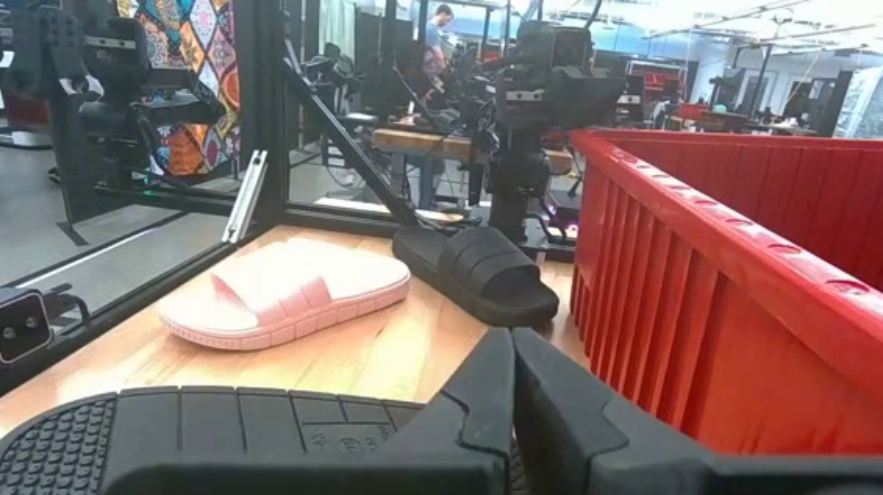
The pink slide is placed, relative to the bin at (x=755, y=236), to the left in this shot.
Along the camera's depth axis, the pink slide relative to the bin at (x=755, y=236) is farther.
